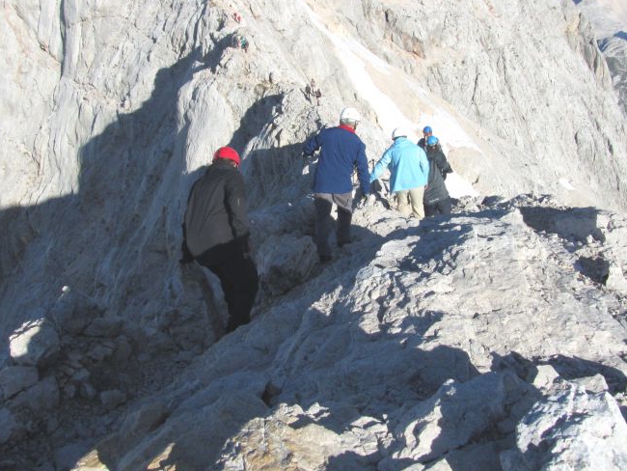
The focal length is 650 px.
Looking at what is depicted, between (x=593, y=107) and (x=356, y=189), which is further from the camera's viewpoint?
(x=593, y=107)

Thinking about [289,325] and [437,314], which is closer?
[437,314]

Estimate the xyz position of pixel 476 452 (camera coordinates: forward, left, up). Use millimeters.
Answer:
(3863, -947, -1258)

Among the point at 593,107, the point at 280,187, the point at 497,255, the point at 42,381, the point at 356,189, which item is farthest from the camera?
the point at 593,107

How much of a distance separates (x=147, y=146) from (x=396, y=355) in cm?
1560

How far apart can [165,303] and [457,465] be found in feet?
23.4

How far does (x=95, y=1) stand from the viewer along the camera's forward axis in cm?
2218

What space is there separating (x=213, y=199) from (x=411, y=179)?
3875 millimetres

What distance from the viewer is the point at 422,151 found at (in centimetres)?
1053

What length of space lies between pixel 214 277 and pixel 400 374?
5553 mm

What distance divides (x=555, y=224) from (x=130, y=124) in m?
15.2

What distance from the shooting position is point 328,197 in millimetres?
8931

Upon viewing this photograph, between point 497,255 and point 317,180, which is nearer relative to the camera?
point 497,255

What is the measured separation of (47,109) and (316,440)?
21682mm

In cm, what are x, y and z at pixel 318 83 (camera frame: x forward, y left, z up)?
(2327, -20, 552)

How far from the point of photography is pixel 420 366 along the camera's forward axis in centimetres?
506

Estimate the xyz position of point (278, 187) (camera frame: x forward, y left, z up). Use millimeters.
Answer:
(13929, 756, 1033)

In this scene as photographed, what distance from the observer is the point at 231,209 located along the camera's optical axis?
7796mm

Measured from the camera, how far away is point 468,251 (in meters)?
6.48

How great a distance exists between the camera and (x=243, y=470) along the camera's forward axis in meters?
3.92

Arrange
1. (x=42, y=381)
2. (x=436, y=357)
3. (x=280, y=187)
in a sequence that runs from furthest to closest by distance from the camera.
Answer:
(x=280, y=187), (x=42, y=381), (x=436, y=357)

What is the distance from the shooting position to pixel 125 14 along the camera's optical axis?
22.0 metres

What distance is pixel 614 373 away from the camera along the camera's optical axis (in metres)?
4.90
